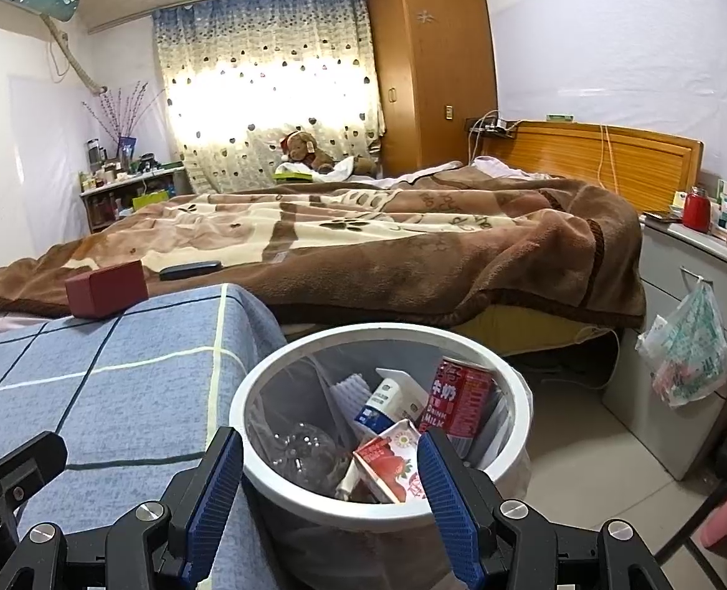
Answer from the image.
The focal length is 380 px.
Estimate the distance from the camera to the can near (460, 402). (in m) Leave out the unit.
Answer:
0.30
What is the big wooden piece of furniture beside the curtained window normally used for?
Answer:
It is a wardrobe, normally used for storing clothes.
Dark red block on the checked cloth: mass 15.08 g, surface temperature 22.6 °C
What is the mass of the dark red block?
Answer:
The dark red block has a mass of 15.08 g.
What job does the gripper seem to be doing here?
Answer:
Putting rubbish in a bin
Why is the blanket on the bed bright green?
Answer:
The blanket isn't bright green; it is brown and cream.
